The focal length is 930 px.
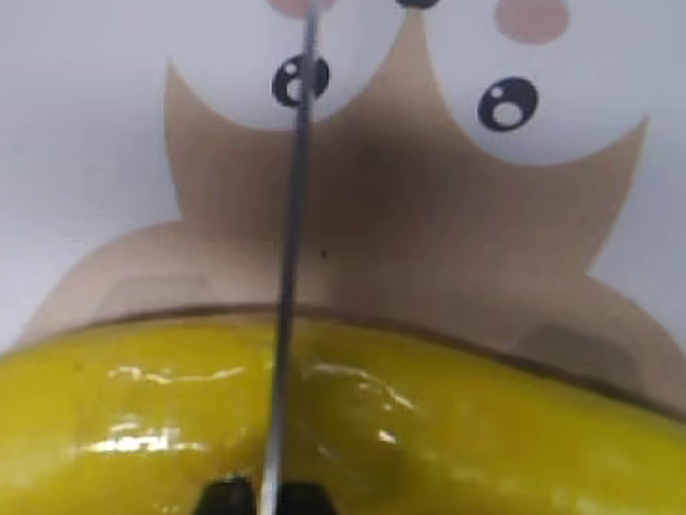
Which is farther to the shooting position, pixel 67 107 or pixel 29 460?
pixel 67 107

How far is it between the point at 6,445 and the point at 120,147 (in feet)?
0.189

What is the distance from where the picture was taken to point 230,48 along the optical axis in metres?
0.164

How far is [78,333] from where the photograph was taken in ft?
0.484

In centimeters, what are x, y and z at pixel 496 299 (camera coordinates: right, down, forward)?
(2.6, 0.7, 16.5)

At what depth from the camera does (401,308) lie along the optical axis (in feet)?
0.537

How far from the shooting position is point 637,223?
167mm

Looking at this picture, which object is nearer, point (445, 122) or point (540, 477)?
point (540, 477)

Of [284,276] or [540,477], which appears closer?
[540,477]

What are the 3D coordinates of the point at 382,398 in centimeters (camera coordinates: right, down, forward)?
(0.6, 2.1, 13.8)

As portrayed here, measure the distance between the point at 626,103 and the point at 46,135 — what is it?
10.0 cm

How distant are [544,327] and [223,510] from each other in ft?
0.255

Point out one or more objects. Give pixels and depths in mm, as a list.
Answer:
- thin blade [287,259]: 163 mm
- banana [71,460]: 129 mm

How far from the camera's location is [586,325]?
0.165 meters

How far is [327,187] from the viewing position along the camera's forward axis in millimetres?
164

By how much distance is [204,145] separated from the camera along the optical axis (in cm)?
16.3

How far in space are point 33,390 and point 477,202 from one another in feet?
0.266

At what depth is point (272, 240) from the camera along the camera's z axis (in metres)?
0.163
